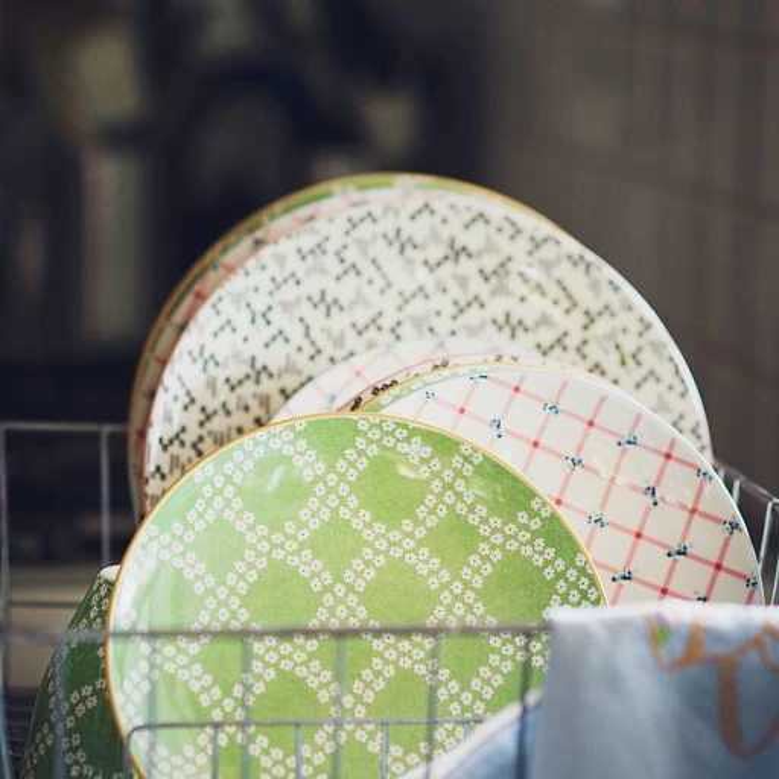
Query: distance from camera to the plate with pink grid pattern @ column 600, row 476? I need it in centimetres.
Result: 88.3 centimeters
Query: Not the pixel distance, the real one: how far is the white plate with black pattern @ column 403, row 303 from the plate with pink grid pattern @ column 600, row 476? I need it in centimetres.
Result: 15.0 centimeters
